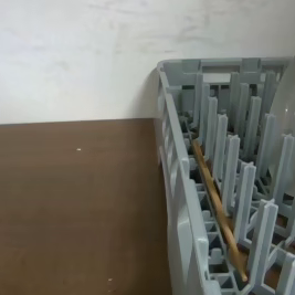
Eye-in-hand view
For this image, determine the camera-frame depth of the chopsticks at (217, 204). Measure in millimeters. The chopsticks at (217, 204) sits about 368 mm away.
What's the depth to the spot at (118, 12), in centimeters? About 54.3 cm from the camera.
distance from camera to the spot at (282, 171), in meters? Somewhere near 0.369 m.
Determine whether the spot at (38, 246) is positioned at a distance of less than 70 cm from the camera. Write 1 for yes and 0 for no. 1
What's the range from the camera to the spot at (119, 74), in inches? Roughly 23.1 in from the viewpoint.
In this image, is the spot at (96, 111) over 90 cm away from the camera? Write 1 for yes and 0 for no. 0
